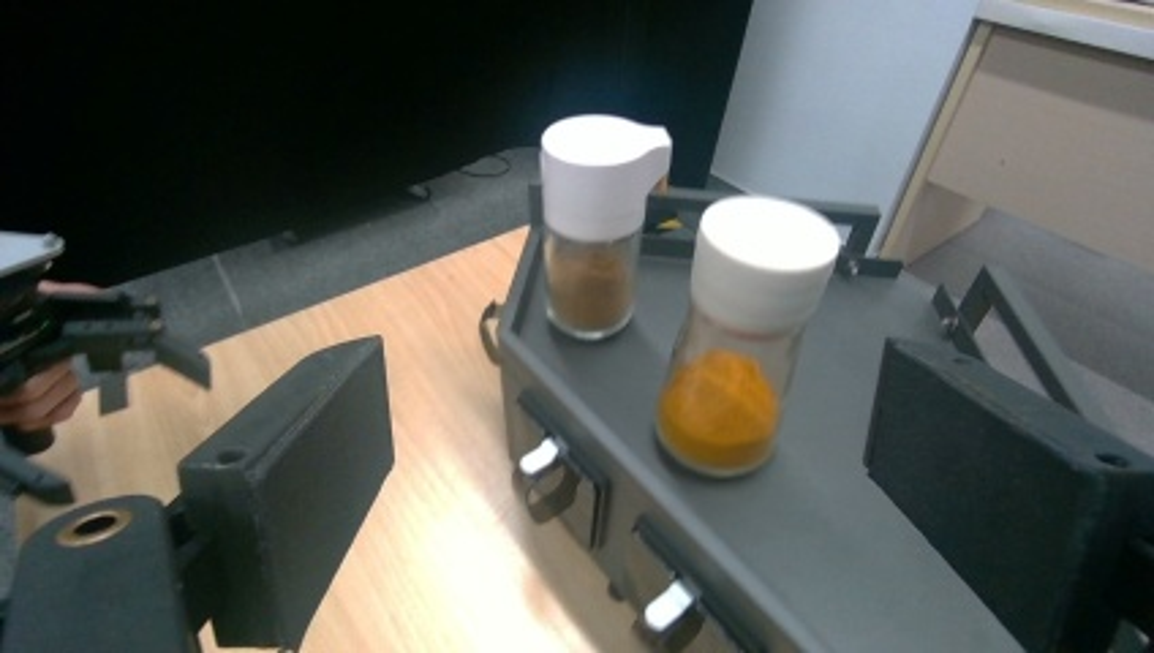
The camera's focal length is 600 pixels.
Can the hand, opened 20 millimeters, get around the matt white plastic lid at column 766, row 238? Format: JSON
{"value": false}

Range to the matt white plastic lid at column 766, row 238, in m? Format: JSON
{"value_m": 0.236}

